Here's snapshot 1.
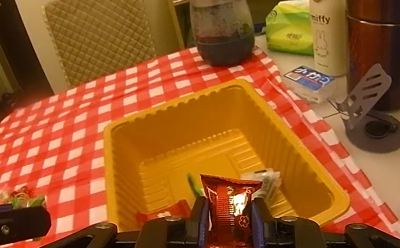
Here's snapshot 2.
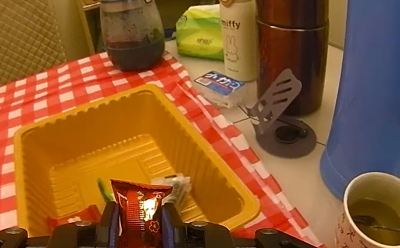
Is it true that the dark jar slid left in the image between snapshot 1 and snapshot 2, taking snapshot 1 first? Yes
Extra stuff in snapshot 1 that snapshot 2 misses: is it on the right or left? Left
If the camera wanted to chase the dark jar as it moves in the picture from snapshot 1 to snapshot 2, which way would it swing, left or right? Left
